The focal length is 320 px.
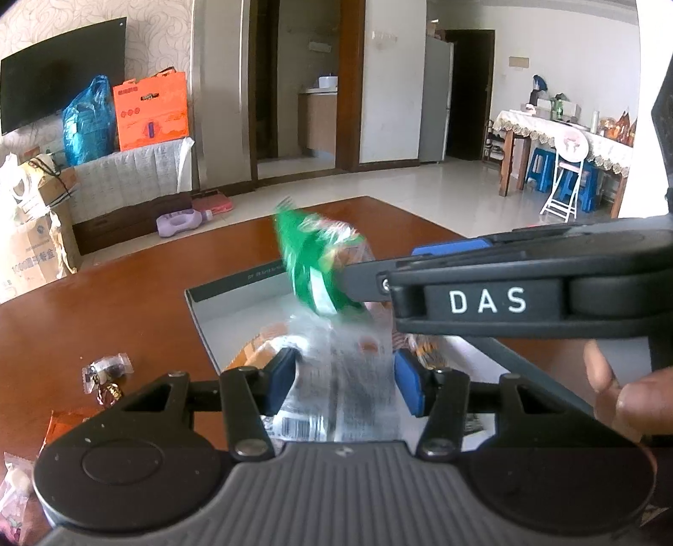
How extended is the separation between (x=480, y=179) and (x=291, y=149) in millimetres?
2311

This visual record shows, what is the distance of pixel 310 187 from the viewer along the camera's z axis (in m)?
2.404

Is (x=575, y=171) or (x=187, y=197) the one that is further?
(x=575, y=171)

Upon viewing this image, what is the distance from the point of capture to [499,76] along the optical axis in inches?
152.40

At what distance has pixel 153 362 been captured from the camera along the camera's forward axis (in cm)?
24.0

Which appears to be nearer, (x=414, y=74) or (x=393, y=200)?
(x=393, y=200)

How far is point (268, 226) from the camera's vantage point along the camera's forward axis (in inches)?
19.42

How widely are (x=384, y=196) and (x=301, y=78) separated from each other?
7.618 feet

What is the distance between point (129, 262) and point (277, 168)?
283.0 centimetres

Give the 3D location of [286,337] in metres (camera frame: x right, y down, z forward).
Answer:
(-0.024, 0.030, 0.147)

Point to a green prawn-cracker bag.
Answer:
(314, 267)

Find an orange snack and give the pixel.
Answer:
(252,351)

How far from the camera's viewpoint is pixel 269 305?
0.305 m

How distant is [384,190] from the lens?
2.485 metres

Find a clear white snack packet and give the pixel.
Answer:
(350, 378)

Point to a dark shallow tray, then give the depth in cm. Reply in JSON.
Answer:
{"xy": [235, 280], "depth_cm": 28.8}

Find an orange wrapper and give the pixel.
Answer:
[68,423]

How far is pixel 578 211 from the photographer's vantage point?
2595mm

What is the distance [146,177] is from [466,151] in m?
4.759

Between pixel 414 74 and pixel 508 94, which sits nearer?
pixel 414 74

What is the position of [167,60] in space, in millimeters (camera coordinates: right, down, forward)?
(-1119, -1408, 1526)

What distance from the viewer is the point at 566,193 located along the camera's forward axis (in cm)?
279.1
